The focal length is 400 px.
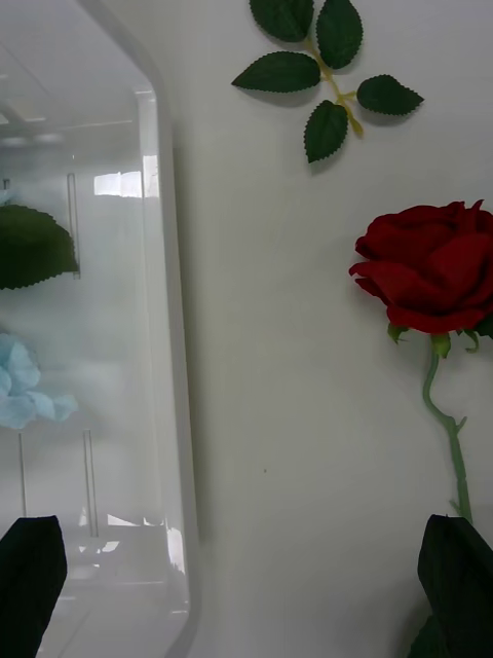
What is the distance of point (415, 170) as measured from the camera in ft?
0.904

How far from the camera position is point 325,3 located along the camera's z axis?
273 mm

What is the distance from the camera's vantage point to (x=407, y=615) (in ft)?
0.894

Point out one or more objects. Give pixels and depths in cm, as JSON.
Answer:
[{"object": "blue flower", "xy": [26, 380], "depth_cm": 27.9}]

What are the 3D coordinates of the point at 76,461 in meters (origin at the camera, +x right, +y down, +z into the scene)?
(-0.116, 0.092, 0.278)

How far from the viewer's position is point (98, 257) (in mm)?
277

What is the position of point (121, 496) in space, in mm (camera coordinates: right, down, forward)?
(-84, 115, 276)

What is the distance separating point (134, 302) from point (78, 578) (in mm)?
192

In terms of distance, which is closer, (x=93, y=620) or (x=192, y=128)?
(x=93, y=620)

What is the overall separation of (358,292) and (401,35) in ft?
0.597

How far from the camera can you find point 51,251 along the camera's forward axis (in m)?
0.271

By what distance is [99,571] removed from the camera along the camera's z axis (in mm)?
272

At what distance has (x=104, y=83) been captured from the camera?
239 mm

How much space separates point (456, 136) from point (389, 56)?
2.87 inches

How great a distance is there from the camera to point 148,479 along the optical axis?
27.5cm

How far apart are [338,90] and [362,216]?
90mm
